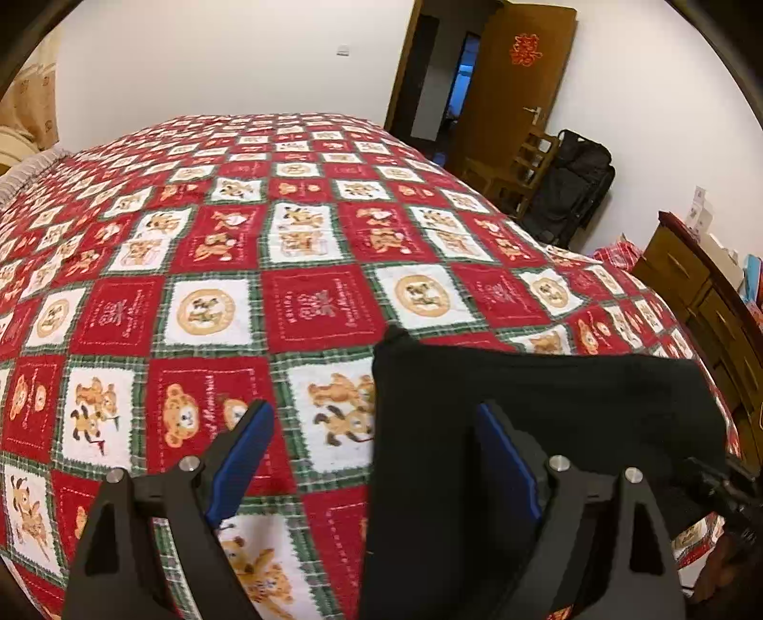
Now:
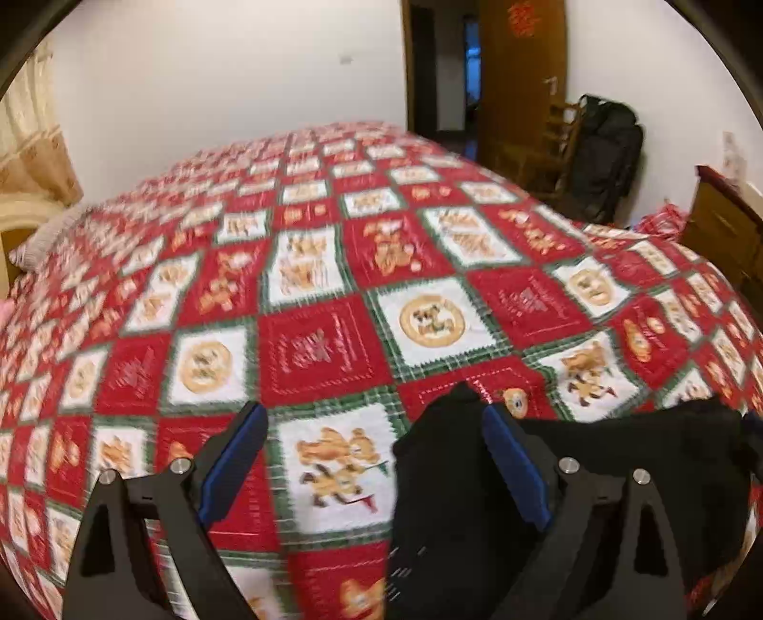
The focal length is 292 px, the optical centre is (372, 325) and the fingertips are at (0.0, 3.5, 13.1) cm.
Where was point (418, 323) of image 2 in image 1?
[411, 295]
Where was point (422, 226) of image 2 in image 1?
[409, 218]
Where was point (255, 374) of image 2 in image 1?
[260, 321]
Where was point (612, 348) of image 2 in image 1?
[568, 339]
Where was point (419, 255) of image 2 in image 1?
[409, 242]
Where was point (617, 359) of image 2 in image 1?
[571, 348]
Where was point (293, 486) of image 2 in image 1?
[306, 426]
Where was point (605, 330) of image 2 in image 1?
[563, 324]
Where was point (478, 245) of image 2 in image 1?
[458, 243]
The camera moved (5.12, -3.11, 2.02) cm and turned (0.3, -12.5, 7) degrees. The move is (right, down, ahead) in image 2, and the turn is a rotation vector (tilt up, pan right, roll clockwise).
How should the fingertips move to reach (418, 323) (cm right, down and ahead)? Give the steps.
In image 1: (411, 295)
Lens distortion: small
Corrected for the turn = (411, 295) rotated by (-0.3, 12.5, -7) degrees = (474, 286)
Disparity in x = 474 - 418 = 56 px
Pixels from centre = 474 - 372 = 102 px
Depth = (focal length * move right - pixels from centre * move ahead) / disparity = (292 * 5.12 - 102 * 2.02) / 56 = (1495.04 - 206.04) / 56 = 1289 / 56 = 23.0 cm
Right of the camera = (x - centre x) * depth / focal length = (418 - 372) * 23.0 / 292 = 3.6 cm
Down from the camera = (y - centre y) * depth / focal length = (323 - 325) * 23.0 / 292 = -0.2 cm
Offset = (right, down, depth) - fingertips = (3.6, -0.2, 23.0) - (0.0, 3.5, 13.1) = (3.6, -3.7, 9.9) cm
Would the fingertips close on that exact spot? no
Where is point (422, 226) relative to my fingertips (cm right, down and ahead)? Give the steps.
In image 1: (409, 218)
Lens distortion: small
Corrected for the turn = (409, 218) rotated by (-0.3, 12.5, -7) degrees = (462, 207)
Disparity in x = 462 - 422 = 40 px
Pixels from centre = 462 - 372 = 90 px
Depth = (focal length * move right - pixels from centre * move ahead) / disparity = (292 * 5.12 - 90 * 2.02) / 40 = (1495.04 - 181.8) / 40 = 1313.24 / 40 = 32.8 cm
Right of the camera ~ 5.9 cm
Down from the camera ~ -11.7 cm
Offset = (right, down, depth) - fingertips = (5.9, -11.7, 32.8) - (0.0, 3.5, 13.1) = (5.9, -15.2, 19.7) cm
Would the fingertips close on that exact spot? no
